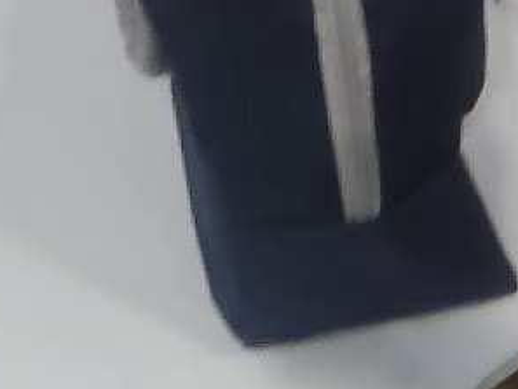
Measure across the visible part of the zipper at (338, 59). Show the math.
True size ≈ 1.6 cm
Endpoints: (320, 63), (368, 54)
Size in pixels = √((368 - 320)² + (63 - 54)²) = 49 px
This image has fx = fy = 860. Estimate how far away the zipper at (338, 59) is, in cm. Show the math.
Depth = focal length · true size / size in pixels = 860 · 1.6 / 49 = 28.1 cm
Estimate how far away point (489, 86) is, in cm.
51.2
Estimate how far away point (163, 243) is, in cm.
46.2
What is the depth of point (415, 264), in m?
0.357
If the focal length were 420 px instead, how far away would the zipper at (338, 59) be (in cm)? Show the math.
Depth = focal length · true size / size in pixels = 420 · 1.6 / 49 = 13.7 cm
